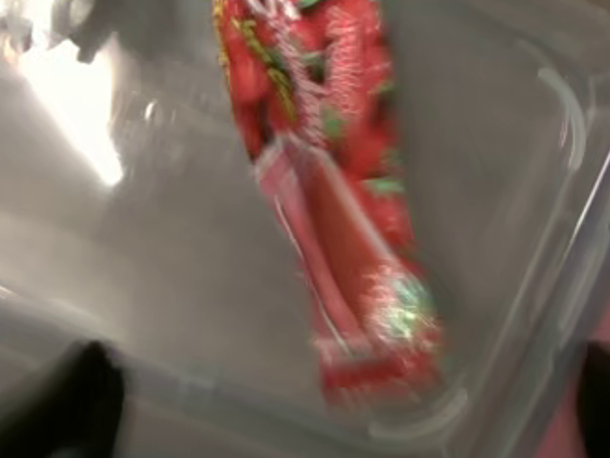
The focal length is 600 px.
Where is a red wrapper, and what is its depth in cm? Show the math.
Position in the image: (297, 10)
Opposite edges: (260, 183), (397, 159)
Span in the image = √((397 − 260)² + (183 − 159)²) = 139 px
Real span ≈ 4.7 cm
Distance = focal length × real span ÷ span in the image = 600 × 4.7 ÷ 139 = 20.3 cm
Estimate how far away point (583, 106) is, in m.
0.221
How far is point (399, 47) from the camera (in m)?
0.217
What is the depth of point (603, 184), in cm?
22.1
